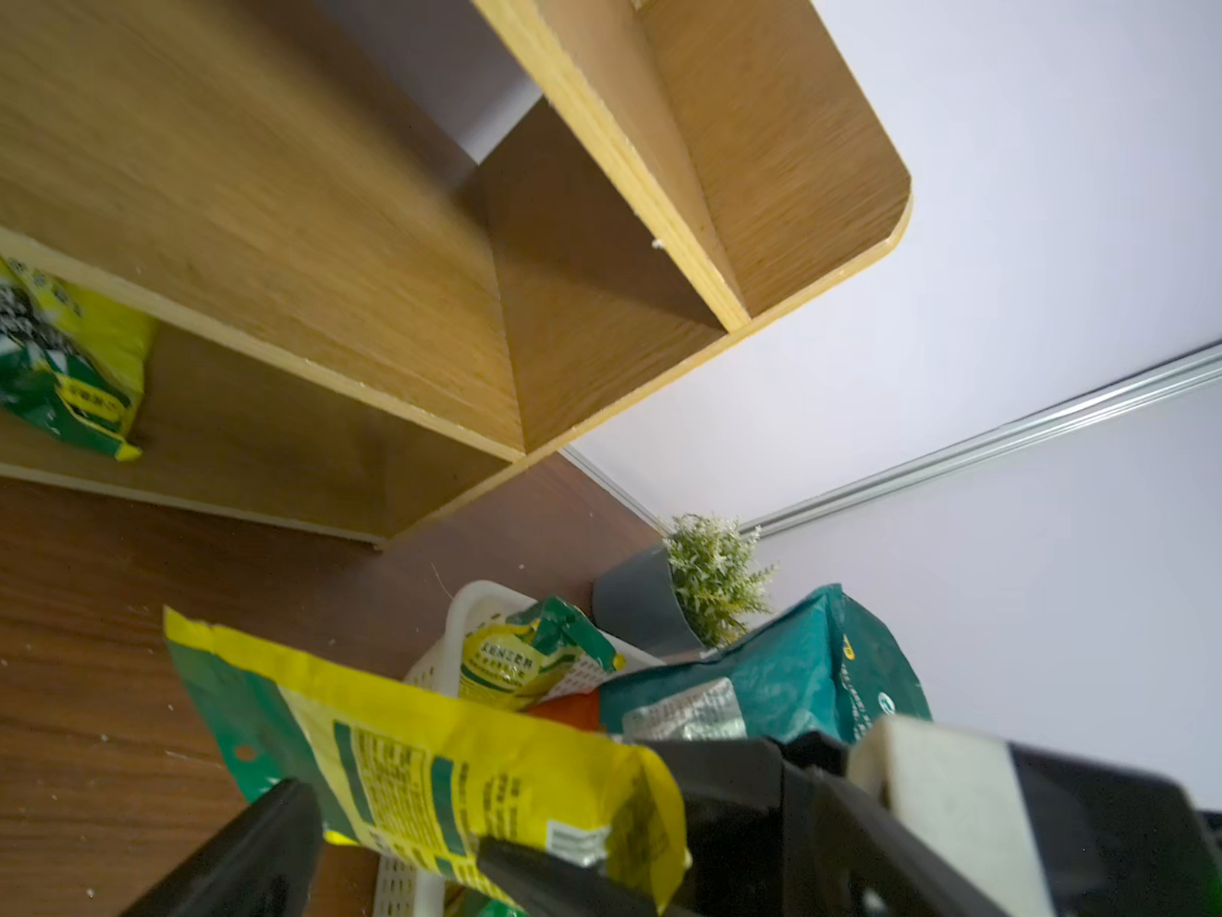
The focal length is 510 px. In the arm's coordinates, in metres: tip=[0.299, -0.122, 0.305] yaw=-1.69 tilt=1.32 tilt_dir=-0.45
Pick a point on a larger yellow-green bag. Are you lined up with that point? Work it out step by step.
Larger yellow-green bag: pixel (428, 772)
Where the gripper would land, going straight down: (67, 870)
Offset right in the image ≈ 0.018 m
Offset up in the image ≈ 0.011 m
Image right, in the arm's axes = (cos(yaw), sin(yaw)) = (cos(-1.69), sin(-1.69)) = (-0.119, -0.993)
Image up, in the arm's axes = (-sin(yaw), cos(yaw)) = (0.993, -0.119)
Move = offset right × image right + offset up × image up = 0.018 × (-0.119, -0.993) + 0.011 × (0.993, -0.119) = (0.009, -0.019) m
Target = tip + move = (0.299, -0.122) + (0.009, -0.019) = (0.308, -0.141) m
Length of the move = √(0.009² + (-0.019)²) = 0.021 m
Lined up (within 0.02 m)? 0.021 ≥ 0.02, so no
